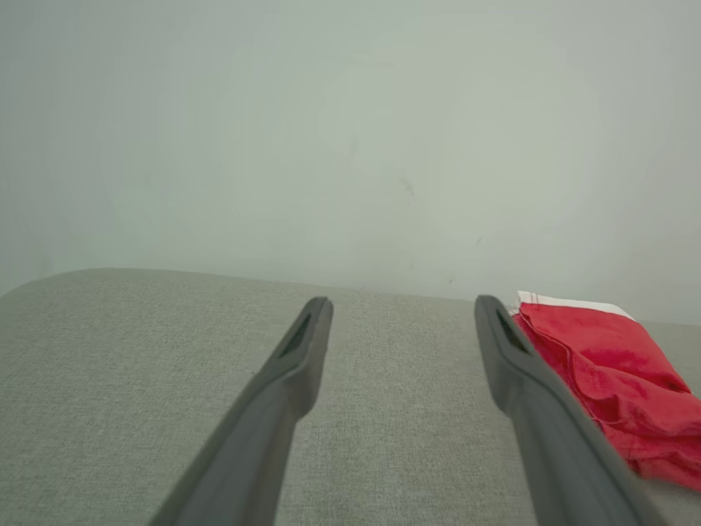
[request] Using depth, how far is the garment seen at (629, 386) from pixel (103, 405) (cm)?
[reply] About 32.8 centimetres, straight-line.
[request] Using depth, how far is pixel (445, 200) from pixel (596, 112) (cm)?
[reply] About 29.3 centimetres, straight-line.
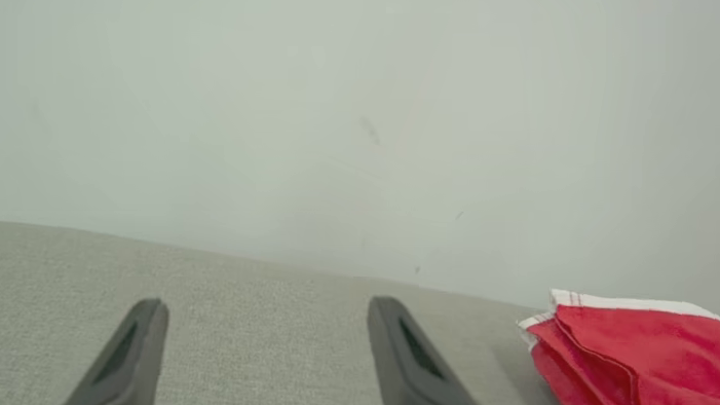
[request] Using depth, how far is pixel (461, 145) from the garment seen at (686, 396) (cm)?
[reply] About 44.4 centimetres, straight-line.
[request] Using depth, how far is pixel (519, 117) from pixel (296, 186) (cm)?
[reply] About 28.6 centimetres, straight-line.
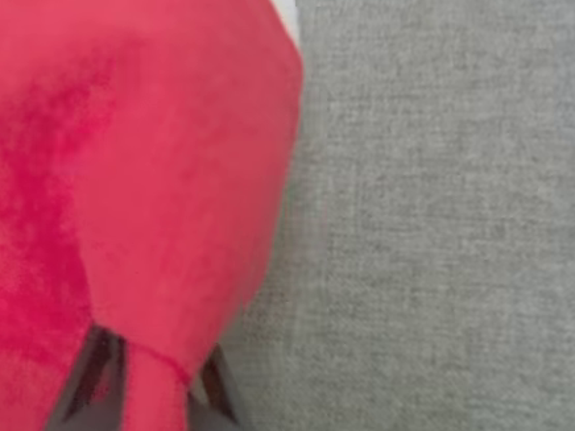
[request] Using depth, how far is pixel (289, 382) from pixel (383, 107) (cm)?
[reply] About 6.7 centimetres, straight-line.
[request] Using depth, how far is pixel (377, 355) from pixel (530, 40) (cm)?
[reply] About 8.5 centimetres, straight-line.
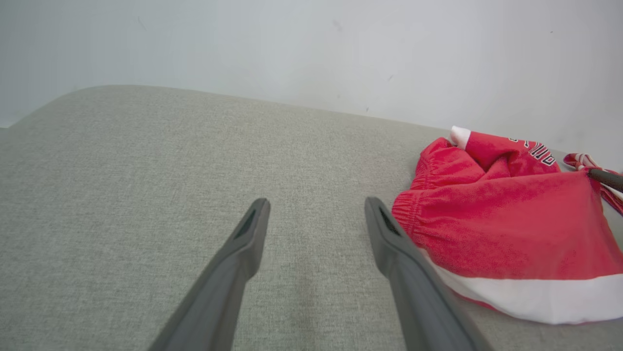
[request] Using depth, how far is pixel (509, 330) from pixel (418, 177) (cm)?
[reply] About 13.2 centimetres, straight-line.
[request] Using depth, how far is pixel (333, 231) from pixel (544, 58) (cm)?
[reply] About 79.3 centimetres, straight-line.
